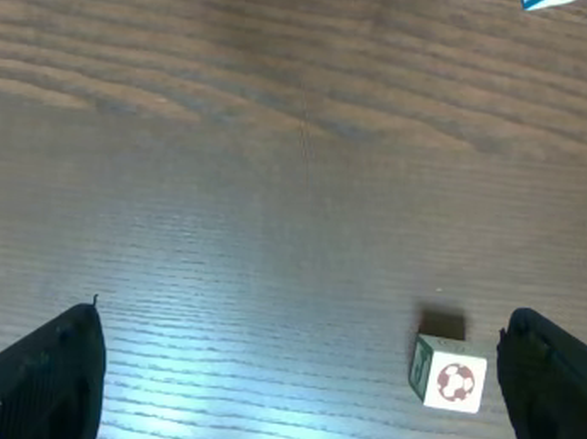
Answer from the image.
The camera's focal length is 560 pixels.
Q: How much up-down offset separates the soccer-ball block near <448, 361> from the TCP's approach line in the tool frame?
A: down: 15.9 centimeters
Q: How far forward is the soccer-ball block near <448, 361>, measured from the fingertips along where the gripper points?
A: 13.8 centimeters
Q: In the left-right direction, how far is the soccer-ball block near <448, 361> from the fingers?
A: right: 7.6 centimeters
